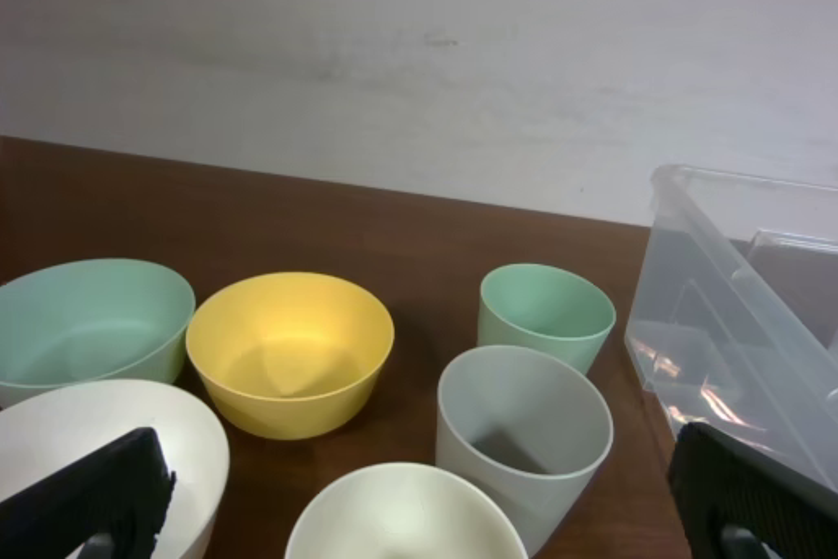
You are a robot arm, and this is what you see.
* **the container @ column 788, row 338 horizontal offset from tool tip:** right by 15 cm
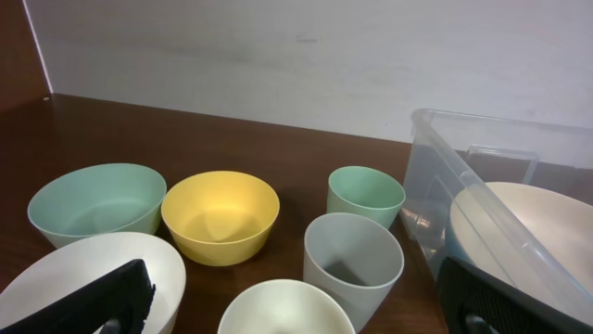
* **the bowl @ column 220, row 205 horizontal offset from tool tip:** left by 9 cm
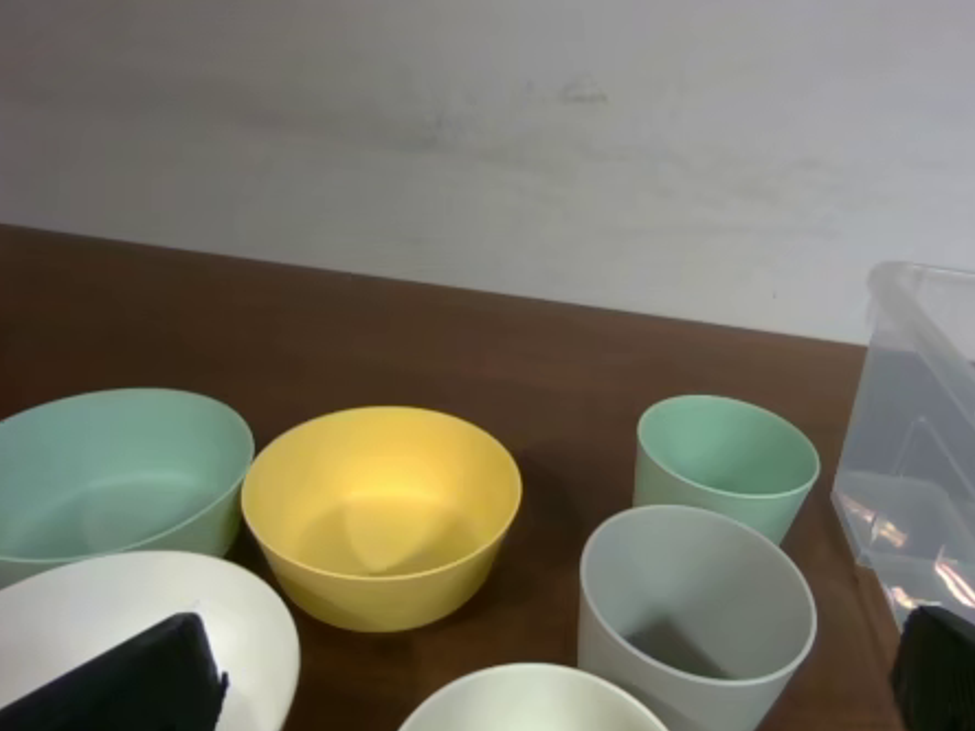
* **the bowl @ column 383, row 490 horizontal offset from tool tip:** left by 9 cm
